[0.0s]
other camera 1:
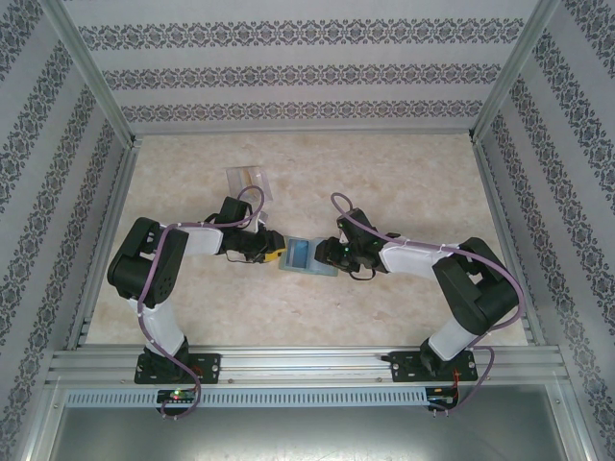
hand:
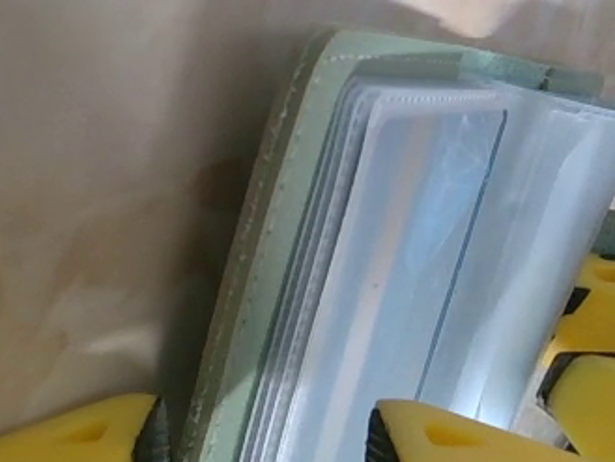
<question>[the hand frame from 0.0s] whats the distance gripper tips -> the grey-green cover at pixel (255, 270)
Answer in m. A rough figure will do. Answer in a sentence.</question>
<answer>Distance from the claw tips to the grey-green cover at pixel (255, 270) is estimated at 0.02 m.</answer>
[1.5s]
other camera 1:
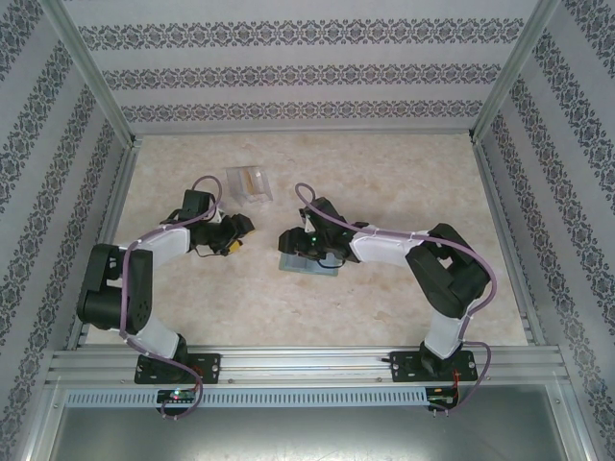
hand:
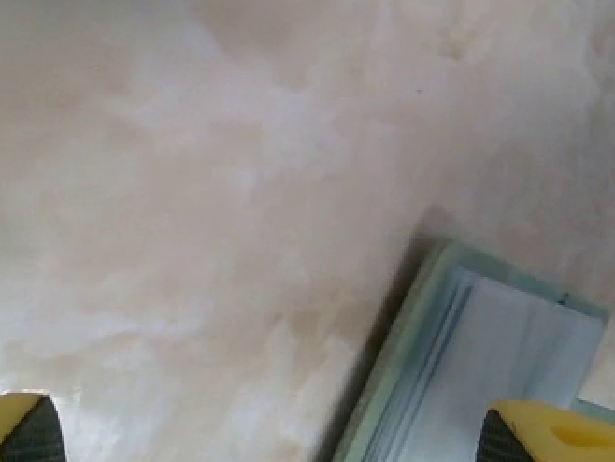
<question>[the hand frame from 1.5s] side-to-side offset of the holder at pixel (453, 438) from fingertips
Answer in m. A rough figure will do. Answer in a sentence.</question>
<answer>The side-to-side move that centers the gripper on the holder at pixel (453, 438) is 0.06 m to the right.</answer>
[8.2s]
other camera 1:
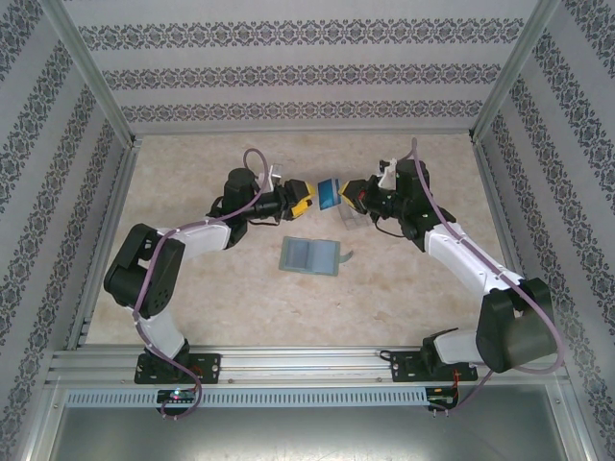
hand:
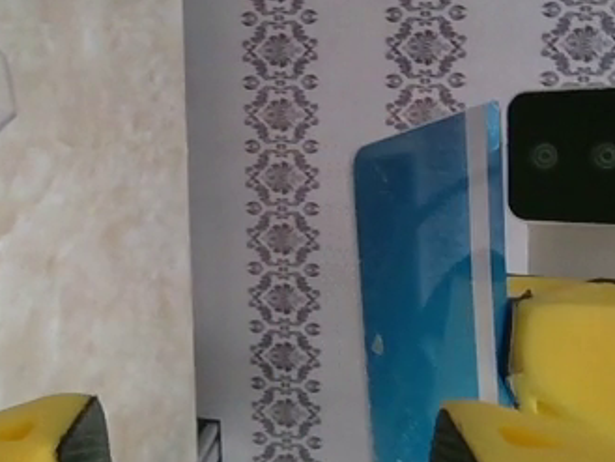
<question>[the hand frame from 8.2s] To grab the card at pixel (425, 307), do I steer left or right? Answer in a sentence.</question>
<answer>With the gripper as reference, the card at pixel (425, 307) sits to the right.</answer>
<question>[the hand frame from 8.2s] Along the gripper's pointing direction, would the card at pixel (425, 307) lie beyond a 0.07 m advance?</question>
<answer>no</answer>
